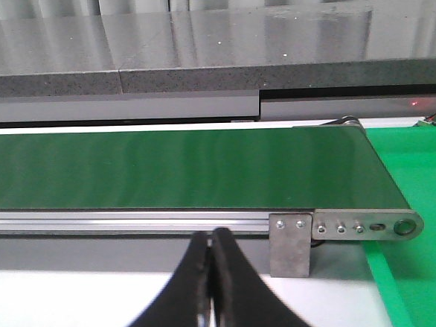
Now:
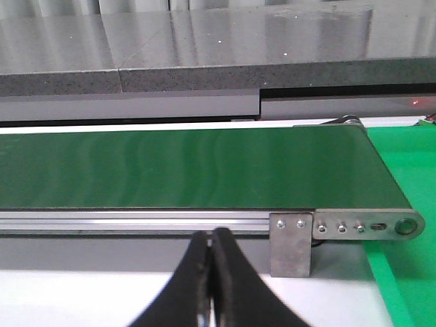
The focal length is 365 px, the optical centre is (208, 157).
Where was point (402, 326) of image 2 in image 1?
[401, 326]
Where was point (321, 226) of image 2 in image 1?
[320, 226]
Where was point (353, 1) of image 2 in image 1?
[352, 2]
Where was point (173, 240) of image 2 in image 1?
[174, 240]
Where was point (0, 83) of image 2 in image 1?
[0, 83]
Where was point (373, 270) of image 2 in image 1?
[373, 271]
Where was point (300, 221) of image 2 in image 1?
[299, 221]
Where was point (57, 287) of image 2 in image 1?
[58, 287]
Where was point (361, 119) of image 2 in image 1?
[360, 120]
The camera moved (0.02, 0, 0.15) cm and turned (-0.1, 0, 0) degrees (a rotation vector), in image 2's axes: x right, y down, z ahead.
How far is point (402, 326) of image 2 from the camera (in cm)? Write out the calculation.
Match in image 1: (401, 326)
Lens distortion: small
With the camera's turn undone = (401, 326) rotated by (0.1, 0, 0) degrees = (401, 325)
Disparity in x = 401 - 402 = -1 px, too small to triangulate
Depth by eye ≈ 23.9 cm
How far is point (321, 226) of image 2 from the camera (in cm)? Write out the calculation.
Match in image 1: (320, 226)
Lens distortion: small
With the camera's turn undone = (320, 226) rotated by (0.1, 0, 0) degrees = (320, 225)
Disparity in x = 320 - 321 = -1 px, too small to triangulate
Depth by eye ≈ 28.8 cm
